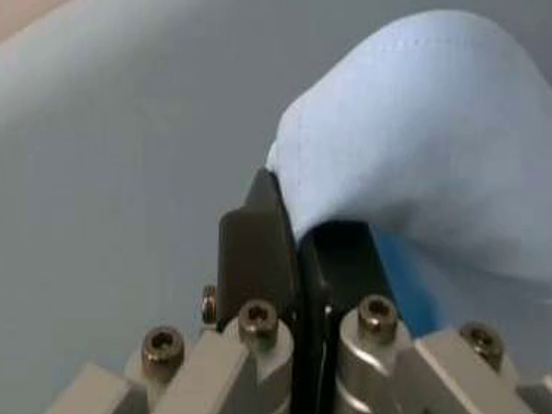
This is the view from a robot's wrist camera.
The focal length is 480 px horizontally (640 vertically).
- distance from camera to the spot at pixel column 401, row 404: 3.4 in
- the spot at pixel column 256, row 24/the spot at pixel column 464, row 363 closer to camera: the spot at pixel column 464, row 363
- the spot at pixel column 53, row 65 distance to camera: 17.7 in
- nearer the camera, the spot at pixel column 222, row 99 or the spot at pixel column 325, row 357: the spot at pixel column 325, row 357
